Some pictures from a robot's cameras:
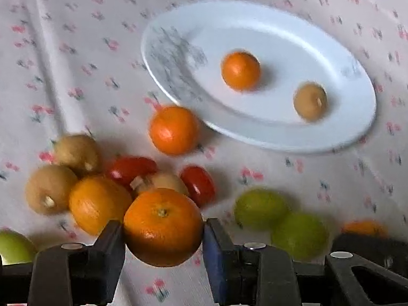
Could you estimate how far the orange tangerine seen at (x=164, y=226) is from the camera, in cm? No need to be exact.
14
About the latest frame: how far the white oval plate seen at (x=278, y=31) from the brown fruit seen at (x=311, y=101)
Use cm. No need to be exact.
13
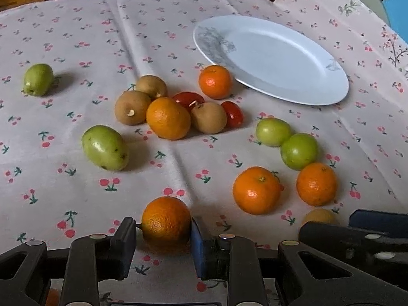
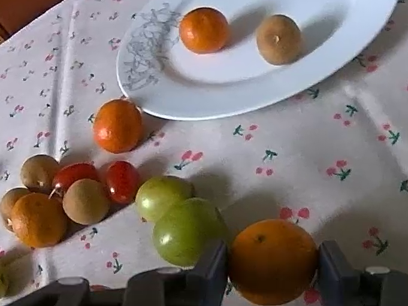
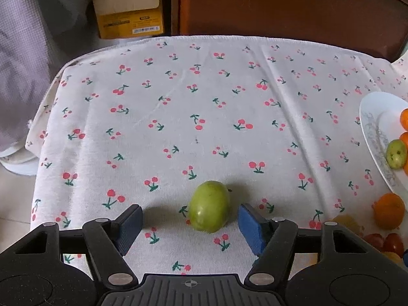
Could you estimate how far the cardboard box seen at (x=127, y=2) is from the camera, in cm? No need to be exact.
36
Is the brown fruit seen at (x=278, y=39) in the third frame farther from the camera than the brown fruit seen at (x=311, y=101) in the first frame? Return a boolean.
false
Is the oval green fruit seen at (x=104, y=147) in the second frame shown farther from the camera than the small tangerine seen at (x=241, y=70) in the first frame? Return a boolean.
false
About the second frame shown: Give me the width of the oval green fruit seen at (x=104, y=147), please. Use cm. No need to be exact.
4
